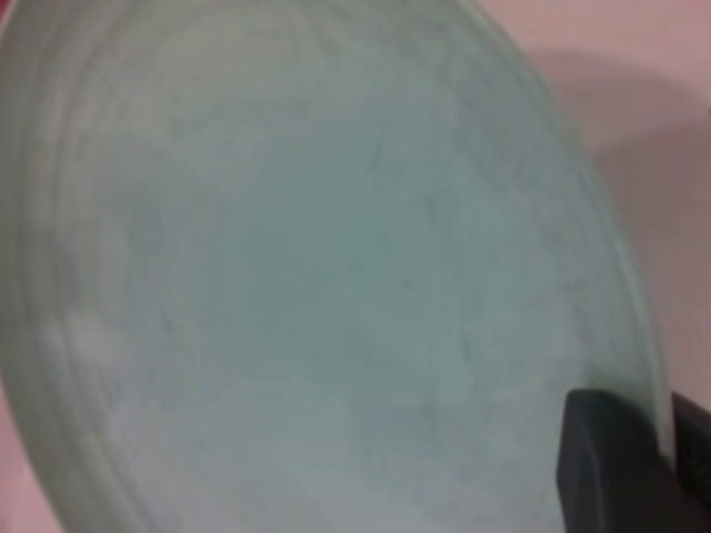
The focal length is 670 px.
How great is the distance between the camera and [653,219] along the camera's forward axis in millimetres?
189

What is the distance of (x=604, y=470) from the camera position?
9.6 cm

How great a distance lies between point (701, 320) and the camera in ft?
0.590

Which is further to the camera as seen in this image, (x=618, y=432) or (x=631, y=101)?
(x=631, y=101)

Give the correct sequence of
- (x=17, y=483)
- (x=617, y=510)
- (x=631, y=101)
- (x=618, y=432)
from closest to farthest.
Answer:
1. (x=617, y=510)
2. (x=618, y=432)
3. (x=631, y=101)
4. (x=17, y=483)

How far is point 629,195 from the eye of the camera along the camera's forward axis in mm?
194

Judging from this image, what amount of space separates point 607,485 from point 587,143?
137mm

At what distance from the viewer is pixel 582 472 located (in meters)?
0.097

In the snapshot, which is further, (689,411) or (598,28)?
(598,28)

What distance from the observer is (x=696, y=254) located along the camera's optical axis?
181mm

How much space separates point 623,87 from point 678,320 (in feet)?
0.228

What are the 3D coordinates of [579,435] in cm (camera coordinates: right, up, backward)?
(3.6, -2.6, -10.6)

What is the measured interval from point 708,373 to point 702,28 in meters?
0.093

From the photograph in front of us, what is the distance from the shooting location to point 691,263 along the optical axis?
0.182 metres

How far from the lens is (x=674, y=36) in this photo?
190 millimetres

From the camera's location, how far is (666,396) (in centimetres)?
11.9

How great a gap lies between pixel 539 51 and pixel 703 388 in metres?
0.114

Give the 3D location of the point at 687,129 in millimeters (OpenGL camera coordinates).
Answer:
(92, 39, -186)

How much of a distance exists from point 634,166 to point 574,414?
0.107 metres

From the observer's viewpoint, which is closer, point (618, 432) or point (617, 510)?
point (617, 510)

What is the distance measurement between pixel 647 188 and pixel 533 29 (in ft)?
0.220

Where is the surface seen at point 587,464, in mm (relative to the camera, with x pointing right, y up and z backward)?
(34, -28, -98)

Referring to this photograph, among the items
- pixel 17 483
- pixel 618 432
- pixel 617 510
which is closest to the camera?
pixel 617 510
